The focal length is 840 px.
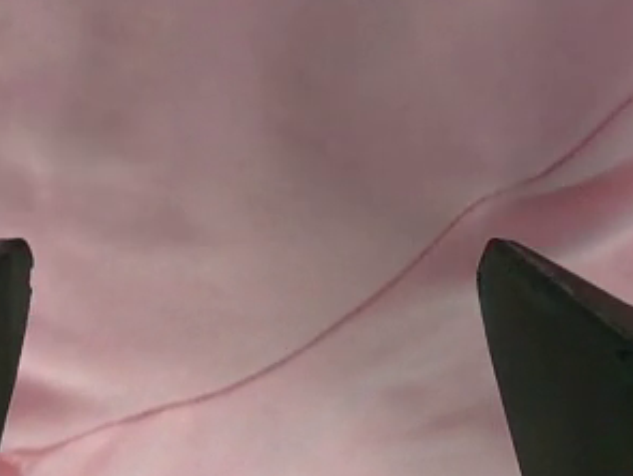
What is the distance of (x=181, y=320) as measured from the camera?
7.28 inches

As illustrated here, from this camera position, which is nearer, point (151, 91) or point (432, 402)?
point (151, 91)

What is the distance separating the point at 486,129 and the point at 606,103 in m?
0.023

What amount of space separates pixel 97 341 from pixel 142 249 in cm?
2.5

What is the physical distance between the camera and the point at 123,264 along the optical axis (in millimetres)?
182

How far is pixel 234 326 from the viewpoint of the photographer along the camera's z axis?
7.27 inches

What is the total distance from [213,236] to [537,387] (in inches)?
3.08

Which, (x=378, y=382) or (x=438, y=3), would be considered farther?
(x=378, y=382)

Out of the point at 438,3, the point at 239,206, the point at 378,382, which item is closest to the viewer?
the point at 438,3

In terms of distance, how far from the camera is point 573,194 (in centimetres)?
17.3

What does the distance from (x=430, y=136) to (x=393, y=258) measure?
29mm

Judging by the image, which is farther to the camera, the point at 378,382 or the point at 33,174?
the point at 378,382

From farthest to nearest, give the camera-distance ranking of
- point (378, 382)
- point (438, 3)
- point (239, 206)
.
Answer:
point (378, 382) → point (239, 206) → point (438, 3)

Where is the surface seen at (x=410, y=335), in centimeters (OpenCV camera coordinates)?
(2.1, 2.2, 19.6)

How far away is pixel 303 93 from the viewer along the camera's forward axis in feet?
0.531

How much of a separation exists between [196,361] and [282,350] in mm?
19

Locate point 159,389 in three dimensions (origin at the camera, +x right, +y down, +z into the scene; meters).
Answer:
(-0.035, 0.033, 0.190)

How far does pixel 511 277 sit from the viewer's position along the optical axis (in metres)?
0.138

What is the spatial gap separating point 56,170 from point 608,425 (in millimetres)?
119

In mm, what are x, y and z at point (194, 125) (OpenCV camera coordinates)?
(-25, -23, 167)

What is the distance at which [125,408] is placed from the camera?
7.51 inches

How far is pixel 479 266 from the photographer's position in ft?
0.563

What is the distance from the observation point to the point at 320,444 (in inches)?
8.30
